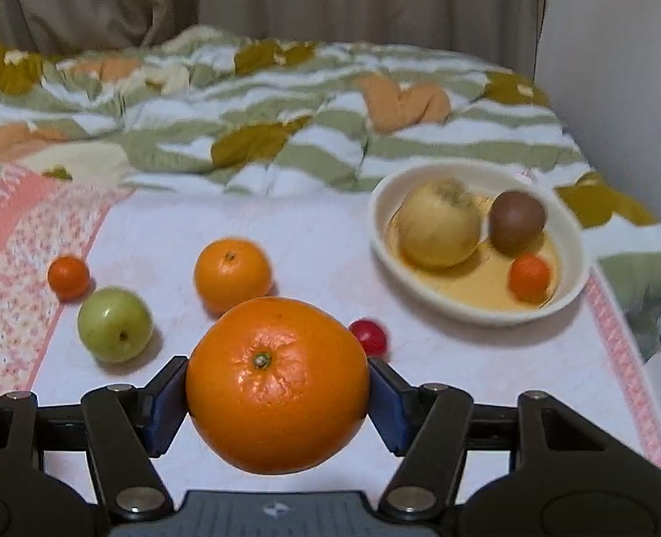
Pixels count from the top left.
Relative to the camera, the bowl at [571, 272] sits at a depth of 0.362 m.
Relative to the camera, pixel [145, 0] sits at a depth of 1.123 m.
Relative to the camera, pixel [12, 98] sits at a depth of 0.867 m.
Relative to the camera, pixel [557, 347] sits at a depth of 0.330 m.
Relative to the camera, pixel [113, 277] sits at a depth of 0.366 m.
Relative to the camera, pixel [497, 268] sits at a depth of 0.383 m.
